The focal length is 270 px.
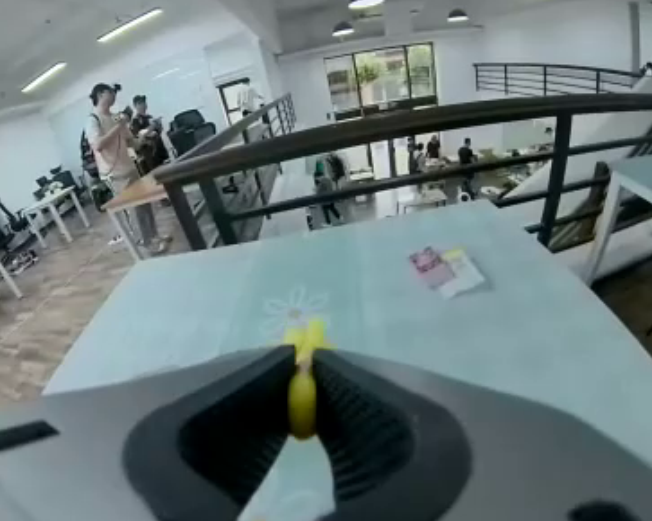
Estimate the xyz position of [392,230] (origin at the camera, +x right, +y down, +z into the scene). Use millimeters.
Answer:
(180, -78, 720)

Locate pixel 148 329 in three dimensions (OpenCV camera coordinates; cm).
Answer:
(-41.2, 17.5, 56.5)

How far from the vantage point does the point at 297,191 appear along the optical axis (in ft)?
9.324

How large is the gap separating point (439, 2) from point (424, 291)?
7.246m

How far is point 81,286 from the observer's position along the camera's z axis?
2.230 m

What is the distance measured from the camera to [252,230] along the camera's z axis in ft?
5.990

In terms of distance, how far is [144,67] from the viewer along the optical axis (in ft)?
11.362

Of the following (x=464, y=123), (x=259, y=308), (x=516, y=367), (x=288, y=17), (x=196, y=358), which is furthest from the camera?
(x=288, y=17)

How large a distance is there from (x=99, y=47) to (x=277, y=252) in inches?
222.98

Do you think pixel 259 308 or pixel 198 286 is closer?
pixel 259 308

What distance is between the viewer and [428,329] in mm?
463

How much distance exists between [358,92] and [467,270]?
21.304 feet

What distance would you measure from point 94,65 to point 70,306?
14.469 feet

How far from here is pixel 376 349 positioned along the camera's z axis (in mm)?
455

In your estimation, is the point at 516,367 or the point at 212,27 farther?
the point at 212,27

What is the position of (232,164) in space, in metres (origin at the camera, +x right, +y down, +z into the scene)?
(-0.298, -0.301, 0.790)

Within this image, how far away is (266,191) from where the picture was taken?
2401mm

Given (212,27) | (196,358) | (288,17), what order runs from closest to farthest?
1. (196,358)
2. (212,27)
3. (288,17)

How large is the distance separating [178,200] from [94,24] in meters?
5.073

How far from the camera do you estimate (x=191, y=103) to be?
4.088 meters

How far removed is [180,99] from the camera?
3990 millimetres

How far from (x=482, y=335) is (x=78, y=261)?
4083 mm

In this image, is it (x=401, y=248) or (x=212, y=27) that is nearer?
(x=401, y=248)
